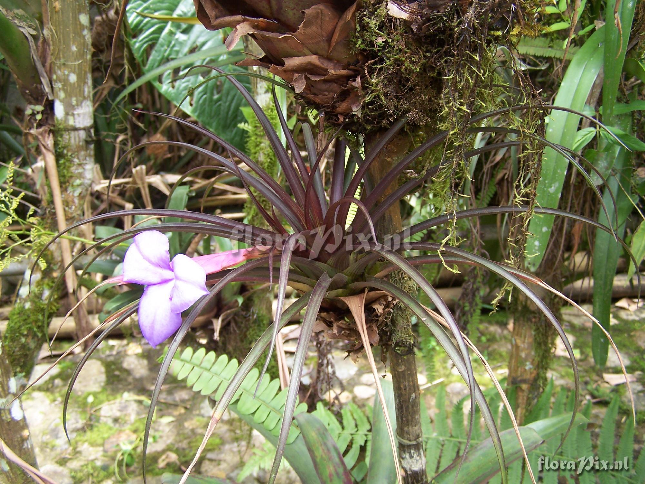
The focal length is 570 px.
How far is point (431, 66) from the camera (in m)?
0.374
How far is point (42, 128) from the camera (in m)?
0.636
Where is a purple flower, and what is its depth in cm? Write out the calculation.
Location: (162, 284)
Endpoints: (152, 230), (171, 335)
Apparent size = sqrt((171 - 152)**2 + (335 - 230)**2) = 107 px
True size ~ 6.3 cm
Depth = focal length * true size / apparent size = 570 * 6.3 / 107 = 33.6 cm
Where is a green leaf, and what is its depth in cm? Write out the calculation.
Location: (609, 244)
Endpoints: (595, 362), (626, 114)
Apparent size = sqrt((626 - 595)**2 + (362 - 114)**2) = 250 px
True size ~ 24.4 cm
Depth = focal length * true size / apparent size = 570 * 24.4 / 250 = 55.6 cm
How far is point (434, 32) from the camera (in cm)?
35.9
